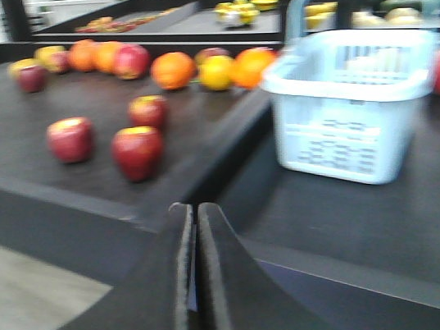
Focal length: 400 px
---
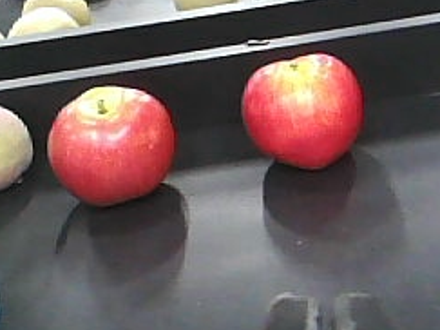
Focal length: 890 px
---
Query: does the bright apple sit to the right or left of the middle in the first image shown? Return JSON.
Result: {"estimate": "left"}
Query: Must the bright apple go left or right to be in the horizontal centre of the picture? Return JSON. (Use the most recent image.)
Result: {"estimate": "right"}
